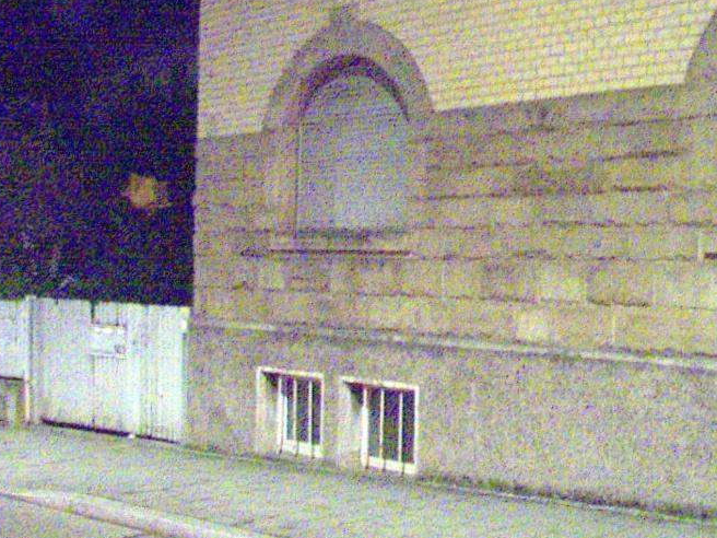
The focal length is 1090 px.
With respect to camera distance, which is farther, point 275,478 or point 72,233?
point 72,233

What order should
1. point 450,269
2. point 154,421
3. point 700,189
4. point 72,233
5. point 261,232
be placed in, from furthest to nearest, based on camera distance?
point 72,233 → point 154,421 → point 261,232 → point 450,269 → point 700,189

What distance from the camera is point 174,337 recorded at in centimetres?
1170

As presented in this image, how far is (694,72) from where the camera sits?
6.93 m

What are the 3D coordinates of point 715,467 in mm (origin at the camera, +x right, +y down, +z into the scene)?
(2254, 1219, 6655)

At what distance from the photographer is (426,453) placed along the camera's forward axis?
28.3 feet

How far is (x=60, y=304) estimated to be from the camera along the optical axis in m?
13.6

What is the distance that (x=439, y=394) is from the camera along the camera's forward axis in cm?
855

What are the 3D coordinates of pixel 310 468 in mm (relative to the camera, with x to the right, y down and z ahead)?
(-397, 1697, 9628)

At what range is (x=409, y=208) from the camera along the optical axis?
29.2 feet

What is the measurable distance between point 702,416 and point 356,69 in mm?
4606

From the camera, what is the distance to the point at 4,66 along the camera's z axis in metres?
43.4

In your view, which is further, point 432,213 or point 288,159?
point 288,159

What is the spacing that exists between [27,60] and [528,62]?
37.0m

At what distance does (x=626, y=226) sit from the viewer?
7.30m

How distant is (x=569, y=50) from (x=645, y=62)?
653 millimetres

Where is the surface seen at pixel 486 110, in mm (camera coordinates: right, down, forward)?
(989, -1178, 8329)

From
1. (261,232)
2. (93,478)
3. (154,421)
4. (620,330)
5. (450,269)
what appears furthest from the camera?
(154,421)

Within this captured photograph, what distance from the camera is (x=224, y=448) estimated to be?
35.3ft

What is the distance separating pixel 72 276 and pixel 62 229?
1.20 m

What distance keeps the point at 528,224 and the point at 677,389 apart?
1730 millimetres

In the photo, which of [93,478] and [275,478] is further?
[93,478]

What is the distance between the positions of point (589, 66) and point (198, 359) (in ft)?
17.2
